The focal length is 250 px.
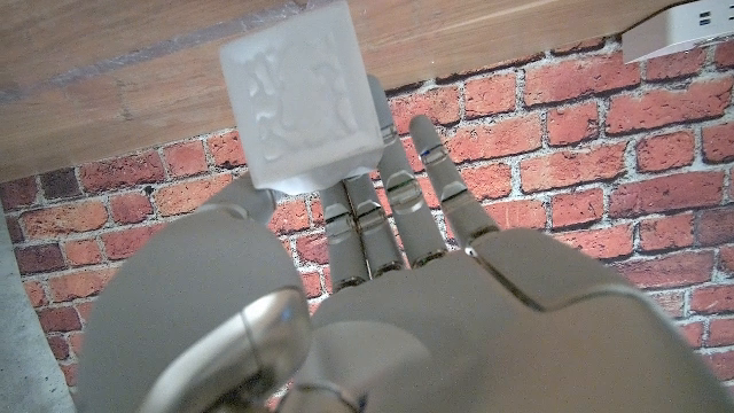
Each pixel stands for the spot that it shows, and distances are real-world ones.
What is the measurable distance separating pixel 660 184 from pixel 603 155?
108 mm

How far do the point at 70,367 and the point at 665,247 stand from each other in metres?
1.31

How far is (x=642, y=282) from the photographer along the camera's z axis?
481mm

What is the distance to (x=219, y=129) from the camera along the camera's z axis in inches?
18.86

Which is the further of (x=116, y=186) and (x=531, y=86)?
(x=116, y=186)

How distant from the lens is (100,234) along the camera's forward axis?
0.56m

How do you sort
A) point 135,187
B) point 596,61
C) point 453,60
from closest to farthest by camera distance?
1. point 453,60
2. point 596,61
3. point 135,187

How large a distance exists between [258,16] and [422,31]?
16.6cm

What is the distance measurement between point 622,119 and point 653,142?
65 millimetres

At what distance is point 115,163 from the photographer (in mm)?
527

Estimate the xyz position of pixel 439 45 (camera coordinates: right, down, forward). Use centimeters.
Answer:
(9.6, -18.9, 31.4)

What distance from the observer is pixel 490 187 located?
1.551 feet

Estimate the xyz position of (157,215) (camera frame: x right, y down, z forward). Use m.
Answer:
(-0.429, 0.005, 0.537)

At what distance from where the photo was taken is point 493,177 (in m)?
0.47

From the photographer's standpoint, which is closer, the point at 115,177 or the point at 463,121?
the point at 463,121

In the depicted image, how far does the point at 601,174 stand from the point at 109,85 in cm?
70.6

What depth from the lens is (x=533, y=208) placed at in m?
0.47

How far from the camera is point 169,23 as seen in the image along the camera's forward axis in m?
0.18

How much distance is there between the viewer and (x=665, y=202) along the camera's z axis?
1.484ft

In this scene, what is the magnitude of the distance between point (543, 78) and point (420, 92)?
205mm

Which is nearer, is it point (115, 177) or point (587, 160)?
point (587, 160)

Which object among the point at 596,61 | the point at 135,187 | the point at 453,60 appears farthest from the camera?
the point at 135,187

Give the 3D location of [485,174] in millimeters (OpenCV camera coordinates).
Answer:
(228, -64, 469)
